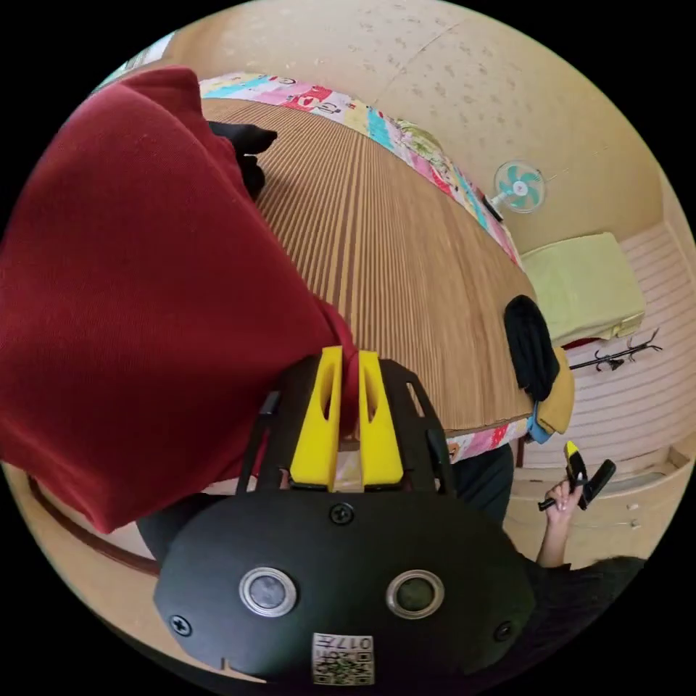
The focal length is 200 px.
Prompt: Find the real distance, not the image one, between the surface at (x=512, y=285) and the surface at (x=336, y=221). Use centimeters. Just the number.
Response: 101.7

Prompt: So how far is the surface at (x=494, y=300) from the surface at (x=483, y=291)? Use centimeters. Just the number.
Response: 7.8

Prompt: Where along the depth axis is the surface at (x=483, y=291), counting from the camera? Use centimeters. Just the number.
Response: 59.3

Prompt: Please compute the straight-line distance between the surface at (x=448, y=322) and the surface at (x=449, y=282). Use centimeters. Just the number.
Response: 12.6

